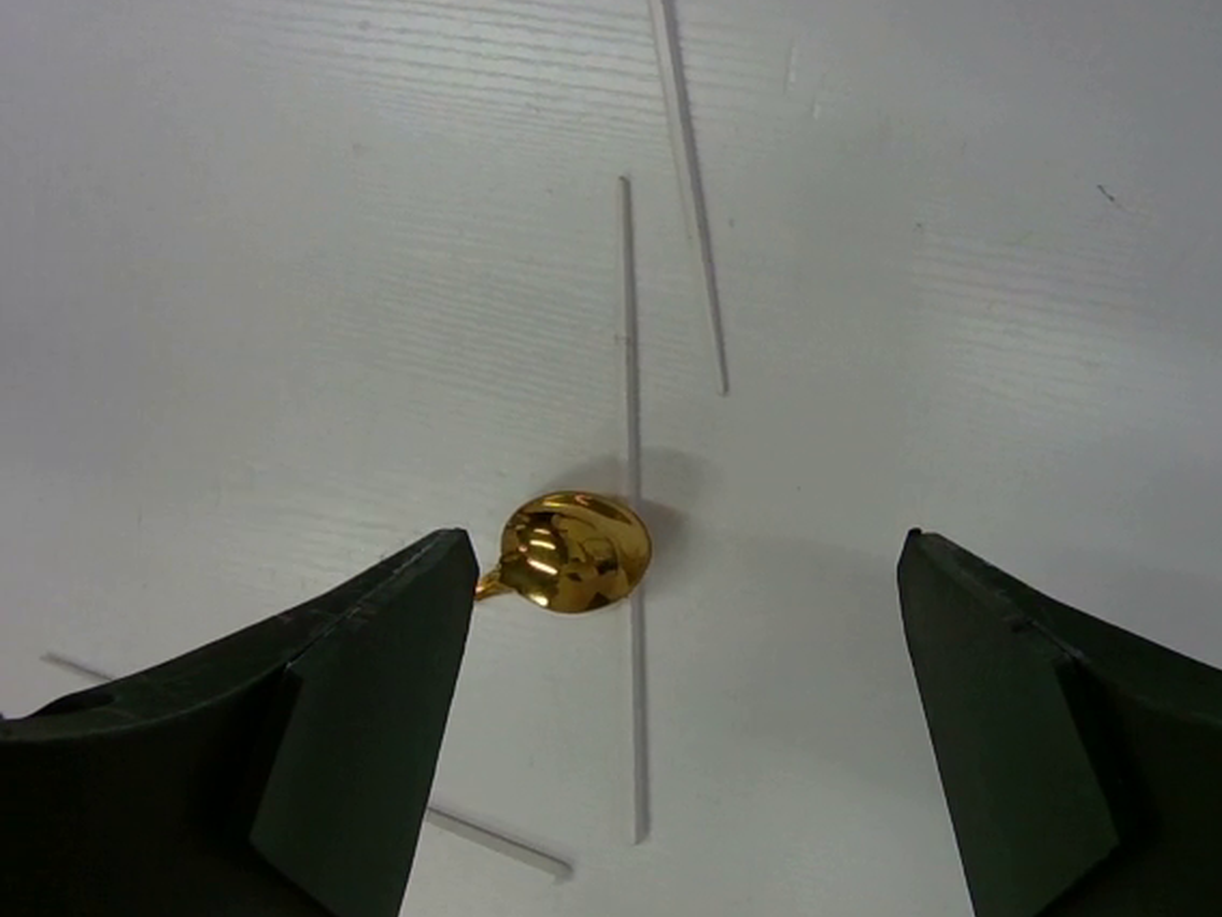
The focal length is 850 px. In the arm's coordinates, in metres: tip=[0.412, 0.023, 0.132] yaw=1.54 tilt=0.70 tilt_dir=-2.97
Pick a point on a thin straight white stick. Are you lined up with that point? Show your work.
Thin straight white stick: at (676, 110)
Where the gripper would land, going straight down: (752, 430)
Error right in the picture ≈ -0.023 m
Error up in the picture ≈ 0.098 m
Picture right, in the arm's axes = (cos(yaw), sin(yaw)) = (cos(1.54), sin(1.54)) = (0.031, 1.000)
Picture up, in the arm's axes = (-sin(yaw), cos(yaw)) = (-1.000, 0.031)
Move = error right × picture right + error up × picture up = -0.023 × (0.031, 1.000) + 0.098 × (-1.000, 0.031) = (-0.099, -0.020) m
Target = tip + move = (0.412, 0.023) + (-0.099, -0.020) = (0.313, 0.003) m
Length of the move = √((-0.099)² + (-0.020)²) = 0.101 m
Lined up (within 0.02 m)? 0.101 ≥ 0.02, so no
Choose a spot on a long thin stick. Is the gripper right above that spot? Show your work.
Long thin stick: at (465, 831)
Where the gripper would land, going straight down: (752, 430)
Error right in the picture ≈ -0.108 m
Error up in the picture ≈ -0.158 m
Picture right, in the arm's axes = (cos(yaw), sin(yaw)) = (cos(1.54), sin(1.54)) = (0.031, 1.000)
Picture up, in the arm's axes = (-sin(yaw), cos(yaw)) = (-1.000, 0.031)
Move = error right × picture right + error up × picture up = -0.108 × (0.031, 1.000) + (-0.158) × (-1.000, 0.031) = (0.155, -0.113) m
Target = tip + move = (0.412, 0.023) + (0.155, -0.113) = (0.567, -0.090) m
Length of the move = √(0.155² + (-0.113)²) = 0.192 m
Lined up (within 0.02 m)? 0.192 ≥ 0.02, so no
